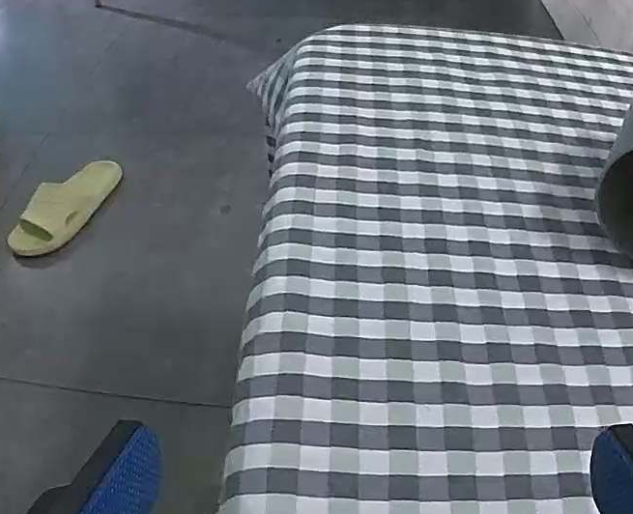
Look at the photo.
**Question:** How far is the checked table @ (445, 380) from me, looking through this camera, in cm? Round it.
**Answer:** Looks like 21 cm.

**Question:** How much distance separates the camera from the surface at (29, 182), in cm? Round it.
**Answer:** That's 108 cm.

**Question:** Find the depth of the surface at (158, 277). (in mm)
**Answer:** Approximately 915 mm.

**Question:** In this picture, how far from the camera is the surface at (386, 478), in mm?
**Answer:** Its depth is about 187 mm.

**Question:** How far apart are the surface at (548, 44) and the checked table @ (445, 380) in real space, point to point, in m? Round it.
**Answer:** 0.30 m

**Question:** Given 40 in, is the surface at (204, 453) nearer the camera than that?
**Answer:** yep

